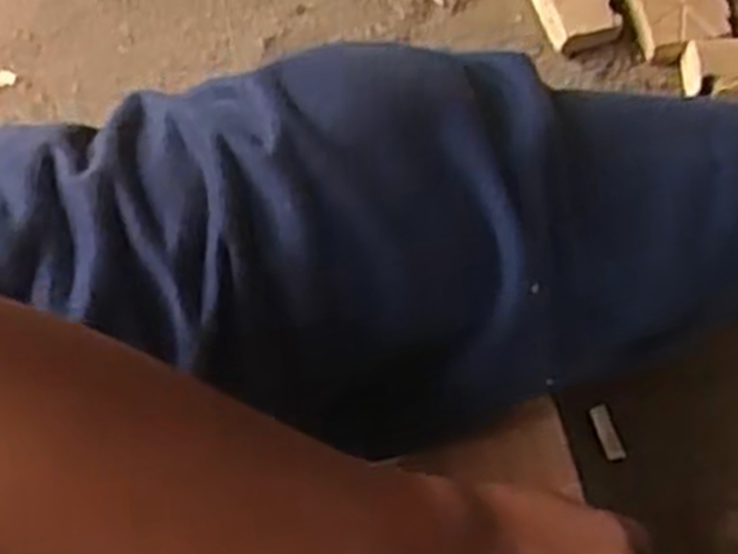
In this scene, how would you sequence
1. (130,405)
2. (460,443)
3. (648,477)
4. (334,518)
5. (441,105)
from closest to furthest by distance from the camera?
(130,405) < (334,518) < (441,105) < (460,443) < (648,477)

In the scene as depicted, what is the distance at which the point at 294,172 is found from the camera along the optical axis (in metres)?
0.36

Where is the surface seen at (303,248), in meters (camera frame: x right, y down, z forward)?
(-0.021, -0.009, 0.362)

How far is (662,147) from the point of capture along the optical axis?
0.47 meters

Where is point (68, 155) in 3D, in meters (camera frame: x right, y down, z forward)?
(-0.098, -0.039, 0.357)

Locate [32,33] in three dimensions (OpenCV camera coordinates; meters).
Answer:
(-0.205, -0.148, 0.666)

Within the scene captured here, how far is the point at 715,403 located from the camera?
0.61 metres

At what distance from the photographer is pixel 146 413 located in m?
0.27

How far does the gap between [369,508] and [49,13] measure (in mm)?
448

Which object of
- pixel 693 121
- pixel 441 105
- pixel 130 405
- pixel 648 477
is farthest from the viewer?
pixel 648 477

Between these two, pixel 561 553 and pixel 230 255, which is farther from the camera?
pixel 561 553

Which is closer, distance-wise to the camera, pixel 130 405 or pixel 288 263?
pixel 130 405

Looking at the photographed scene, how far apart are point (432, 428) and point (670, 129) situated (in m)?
0.17

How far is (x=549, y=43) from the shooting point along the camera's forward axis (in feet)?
2.22

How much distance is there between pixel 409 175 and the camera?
1.219 feet

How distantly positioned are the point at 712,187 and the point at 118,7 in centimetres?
38.1

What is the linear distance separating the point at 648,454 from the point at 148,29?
0.39 metres

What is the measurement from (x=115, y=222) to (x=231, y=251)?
38 millimetres

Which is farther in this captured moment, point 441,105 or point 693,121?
point 693,121

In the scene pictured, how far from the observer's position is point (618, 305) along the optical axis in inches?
17.11

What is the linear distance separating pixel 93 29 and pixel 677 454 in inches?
16.61

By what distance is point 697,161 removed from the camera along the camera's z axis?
481 mm

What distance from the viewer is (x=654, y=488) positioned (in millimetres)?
598
